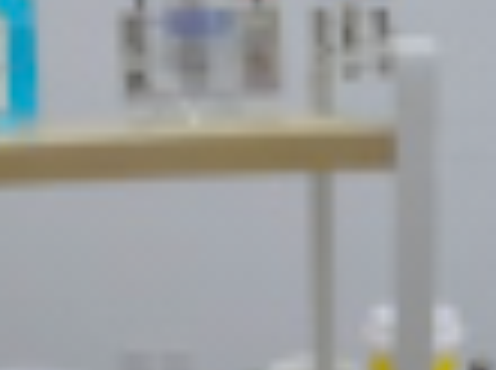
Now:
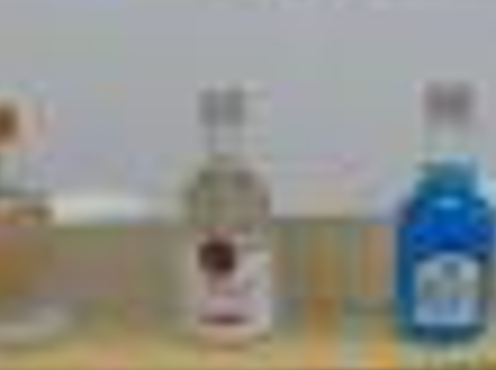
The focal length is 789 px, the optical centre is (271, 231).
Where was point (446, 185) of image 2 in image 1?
out of view
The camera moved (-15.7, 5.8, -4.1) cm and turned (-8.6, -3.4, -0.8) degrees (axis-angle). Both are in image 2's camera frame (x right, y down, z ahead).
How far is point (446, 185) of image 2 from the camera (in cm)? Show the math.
In image 1: out of view, so can't triangulate
Depth by eye ≈ 29.4 cm
